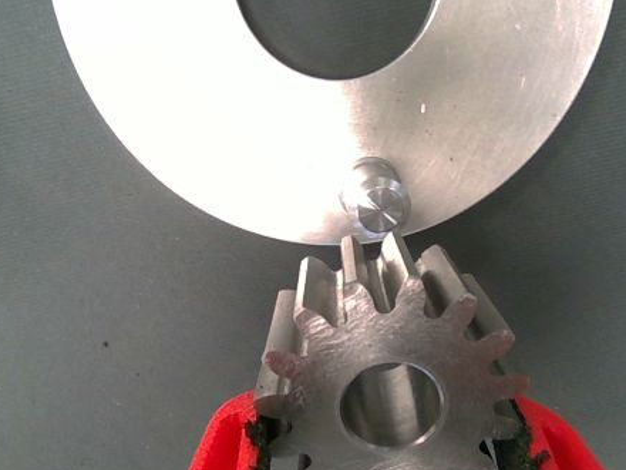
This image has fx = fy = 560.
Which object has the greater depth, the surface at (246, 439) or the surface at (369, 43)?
Of the surface at (246, 439) and the surface at (369, 43), the more distant from the viewpoint is the surface at (369, 43).
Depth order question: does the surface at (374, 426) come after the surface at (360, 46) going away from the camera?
no
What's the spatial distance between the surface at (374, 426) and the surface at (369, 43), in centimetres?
The surface at (374, 426) and the surface at (369, 43) sit about 9.2 centimeters from each other.
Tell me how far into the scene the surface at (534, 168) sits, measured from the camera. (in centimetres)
The surface at (534, 168) sits 14.8 centimeters from the camera.
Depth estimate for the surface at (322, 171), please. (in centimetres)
In this image, the depth of the surface at (322, 171) is roughly 14.0 centimeters.
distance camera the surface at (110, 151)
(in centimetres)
From the lens, the surface at (110, 151) is about 15.1 centimeters away.
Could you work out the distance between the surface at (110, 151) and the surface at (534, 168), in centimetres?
Taking depth into account, the surface at (110, 151) and the surface at (534, 168) are 11.3 centimeters apart.
